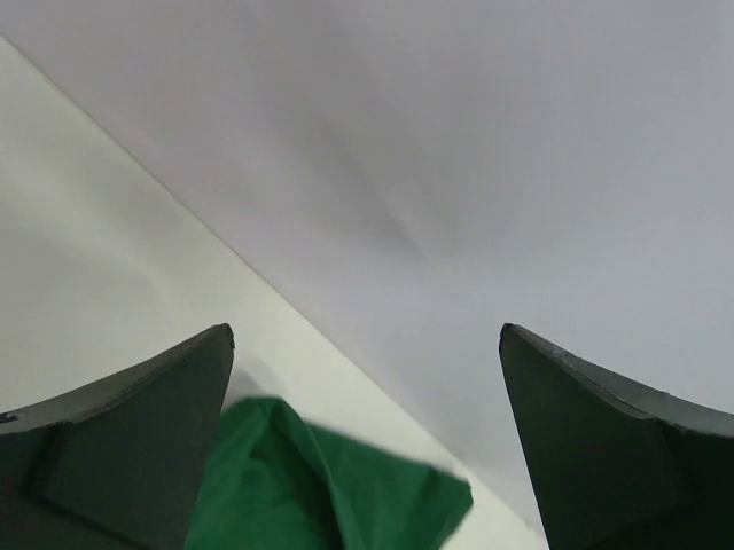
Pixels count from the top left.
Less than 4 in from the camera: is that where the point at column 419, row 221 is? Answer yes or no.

no

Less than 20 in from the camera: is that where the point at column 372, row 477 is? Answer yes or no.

yes

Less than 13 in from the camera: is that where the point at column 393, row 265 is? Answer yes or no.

yes

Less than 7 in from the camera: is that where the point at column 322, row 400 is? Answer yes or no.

no

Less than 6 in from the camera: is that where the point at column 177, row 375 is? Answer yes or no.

yes

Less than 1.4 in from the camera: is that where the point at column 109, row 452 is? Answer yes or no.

no

